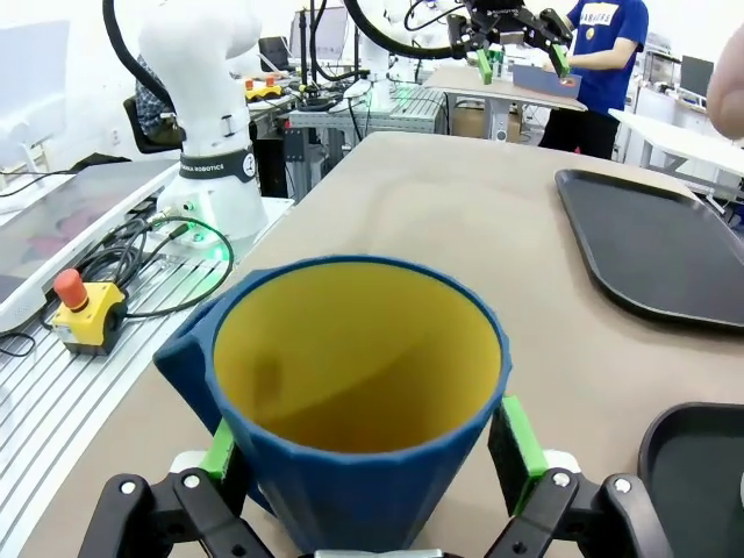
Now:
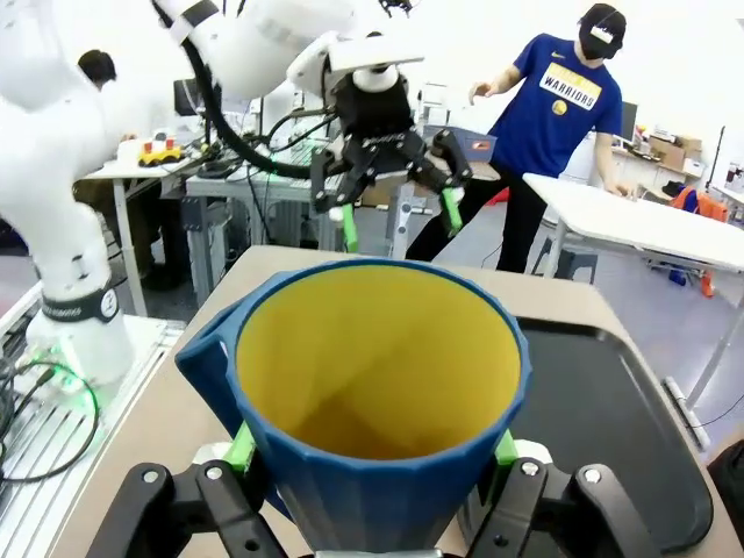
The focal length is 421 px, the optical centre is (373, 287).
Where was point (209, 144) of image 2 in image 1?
[307, 85]
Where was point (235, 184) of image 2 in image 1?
[337, 115]
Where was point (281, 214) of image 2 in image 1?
hidden
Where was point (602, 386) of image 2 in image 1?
[691, 229]
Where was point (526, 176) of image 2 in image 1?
[610, 110]
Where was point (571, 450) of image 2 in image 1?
[671, 257]
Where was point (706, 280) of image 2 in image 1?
out of view
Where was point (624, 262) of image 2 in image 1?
hidden
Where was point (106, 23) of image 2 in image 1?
out of view
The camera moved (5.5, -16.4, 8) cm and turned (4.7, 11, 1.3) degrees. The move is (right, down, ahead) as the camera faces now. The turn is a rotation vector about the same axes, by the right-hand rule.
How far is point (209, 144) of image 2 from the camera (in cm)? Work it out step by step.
In image 1: (307, 85)
Lens distortion: too large to triangulate
Depth by eye: about 179.5 cm
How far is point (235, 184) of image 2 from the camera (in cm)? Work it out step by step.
In image 1: (337, 115)
Lens distortion: too large to triangulate
Depth by eye: about 148.3 cm
